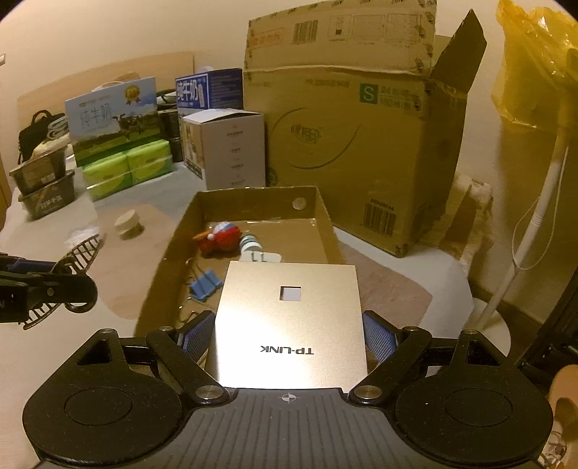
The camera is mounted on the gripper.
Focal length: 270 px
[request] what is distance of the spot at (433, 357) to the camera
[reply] 8.0 cm
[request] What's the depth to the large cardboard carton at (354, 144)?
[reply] 36.8 cm
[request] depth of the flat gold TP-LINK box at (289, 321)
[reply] 12.8 cm
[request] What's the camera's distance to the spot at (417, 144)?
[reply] 29.8 cm
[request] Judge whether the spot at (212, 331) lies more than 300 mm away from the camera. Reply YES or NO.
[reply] NO
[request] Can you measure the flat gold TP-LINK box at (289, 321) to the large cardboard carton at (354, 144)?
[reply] 32.1 cm
